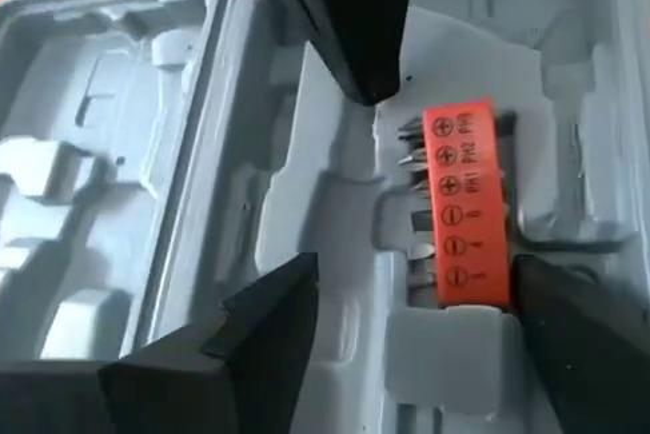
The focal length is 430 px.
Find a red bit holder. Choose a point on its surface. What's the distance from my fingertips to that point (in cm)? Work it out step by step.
Where the fingertips would meet: pixel (417, 273), depth ≈ 11.0 cm
Red bit holder: pixel (465, 200), depth ≈ 10.6 cm
Ahead = object depth − fingertip depth = 10.6 − 11.0 = -0.4 cm
Right of the fingertips ≈ 1.1 cm
Down from the fingertips ≈ -1.8 cm
Distance = √(ahead² + right² + down²) = √((-0.4)² + 1.1² + (-1.8)²) = 2.1 cm
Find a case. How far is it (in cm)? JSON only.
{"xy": [106, 194], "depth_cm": 16.4}
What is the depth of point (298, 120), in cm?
13.4
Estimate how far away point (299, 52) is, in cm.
15.5
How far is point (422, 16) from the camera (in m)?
0.14
